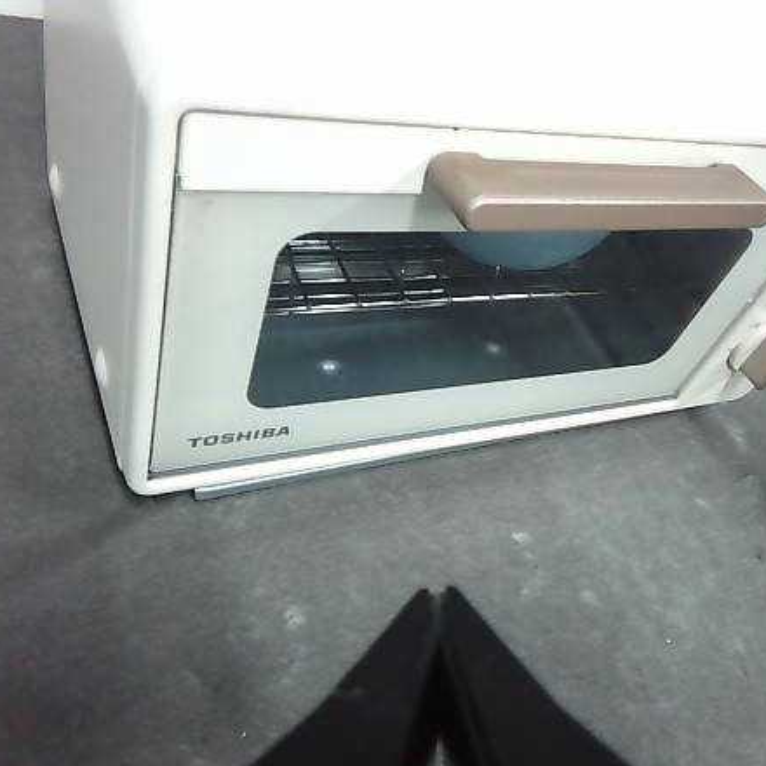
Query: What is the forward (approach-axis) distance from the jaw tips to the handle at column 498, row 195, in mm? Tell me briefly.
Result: 137 millimetres in the pointing direction.
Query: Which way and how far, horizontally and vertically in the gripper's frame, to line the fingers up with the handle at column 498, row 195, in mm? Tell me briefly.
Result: Shift 16 millimetres to the right and 51 millimetres up.
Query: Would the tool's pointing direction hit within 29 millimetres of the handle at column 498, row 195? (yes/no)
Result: No.
